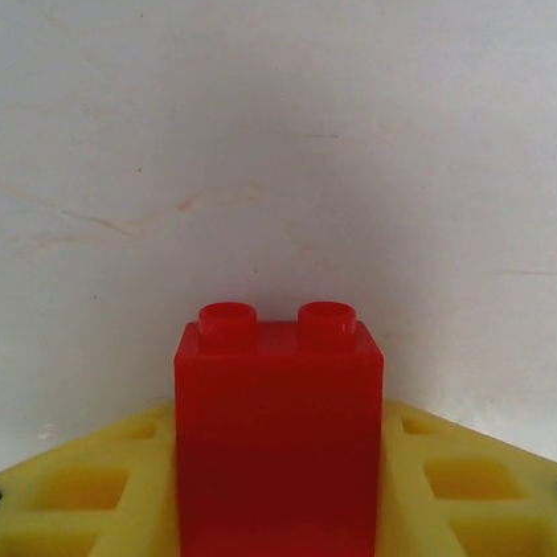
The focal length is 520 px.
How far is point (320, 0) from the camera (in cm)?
8.3
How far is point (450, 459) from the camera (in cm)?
7.1
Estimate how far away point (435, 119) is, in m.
0.088
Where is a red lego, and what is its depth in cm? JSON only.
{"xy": [279, 398], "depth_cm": 7.7}
